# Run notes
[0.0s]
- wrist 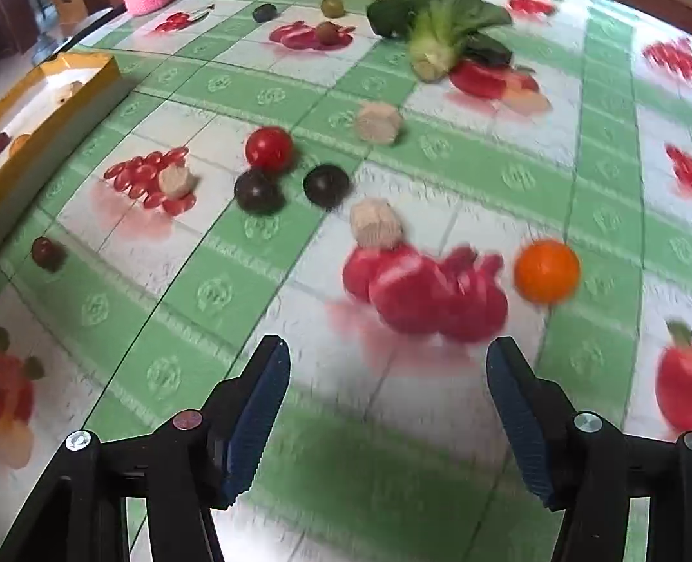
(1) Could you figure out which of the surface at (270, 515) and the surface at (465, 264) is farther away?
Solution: the surface at (465, 264)
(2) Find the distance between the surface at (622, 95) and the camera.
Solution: 11.0 in
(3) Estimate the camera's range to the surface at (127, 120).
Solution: 11.2 in
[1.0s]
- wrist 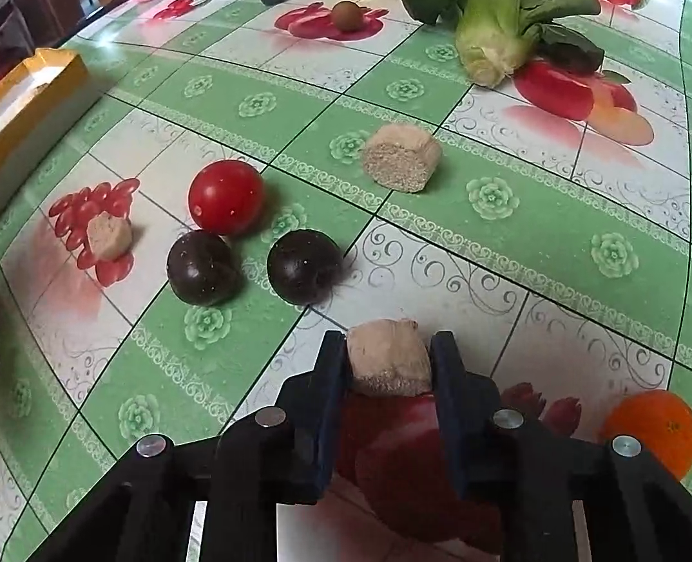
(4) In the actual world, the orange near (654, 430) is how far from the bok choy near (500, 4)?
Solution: 8.4 in
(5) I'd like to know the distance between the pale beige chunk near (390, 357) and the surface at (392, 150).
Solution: 3.1 in
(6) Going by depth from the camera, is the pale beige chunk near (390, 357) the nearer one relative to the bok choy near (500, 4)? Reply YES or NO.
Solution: YES
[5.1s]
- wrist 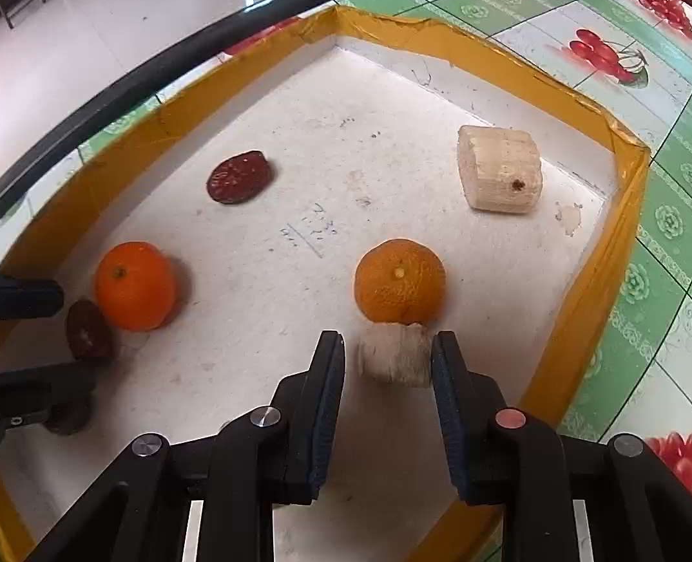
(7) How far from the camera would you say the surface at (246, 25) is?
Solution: 8.7 in
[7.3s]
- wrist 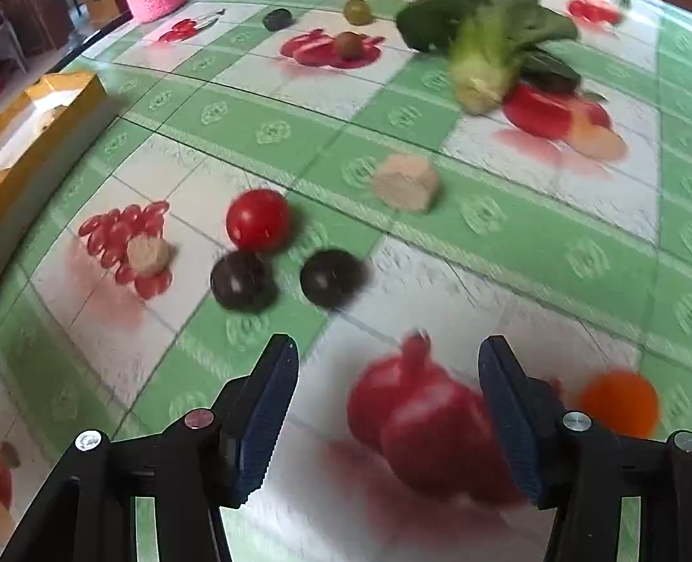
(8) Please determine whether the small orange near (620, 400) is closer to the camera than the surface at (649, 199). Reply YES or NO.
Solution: YES
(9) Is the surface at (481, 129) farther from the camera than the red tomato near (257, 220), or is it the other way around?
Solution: the surface at (481, 129)
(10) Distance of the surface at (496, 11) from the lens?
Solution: 7.5 in
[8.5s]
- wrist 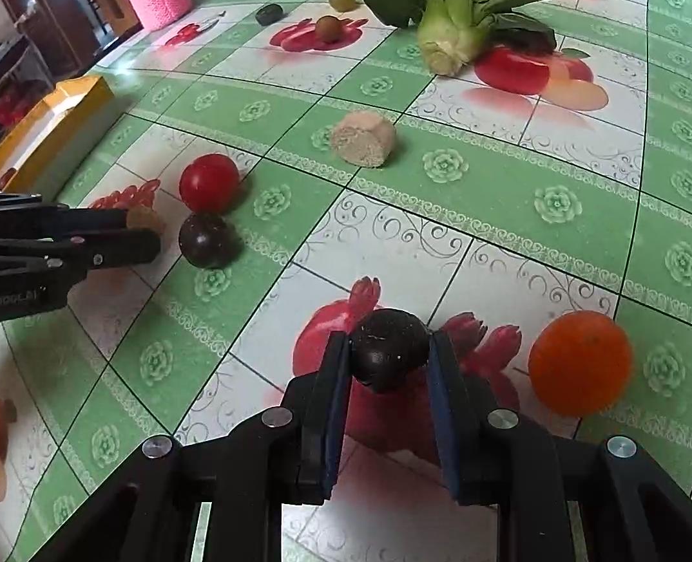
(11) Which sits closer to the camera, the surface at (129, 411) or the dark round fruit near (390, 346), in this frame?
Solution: the dark round fruit near (390, 346)
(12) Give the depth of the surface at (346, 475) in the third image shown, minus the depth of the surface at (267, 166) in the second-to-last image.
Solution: -3.5 in
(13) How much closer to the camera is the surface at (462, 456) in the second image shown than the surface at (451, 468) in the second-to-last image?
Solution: 2.5 in
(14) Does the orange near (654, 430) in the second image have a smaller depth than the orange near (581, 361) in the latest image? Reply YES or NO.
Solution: YES
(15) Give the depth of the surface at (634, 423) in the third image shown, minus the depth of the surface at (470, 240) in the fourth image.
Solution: -2.1 in
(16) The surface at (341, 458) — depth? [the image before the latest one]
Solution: 5.6 in
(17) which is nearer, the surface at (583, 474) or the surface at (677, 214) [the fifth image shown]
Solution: the surface at (583, 474)
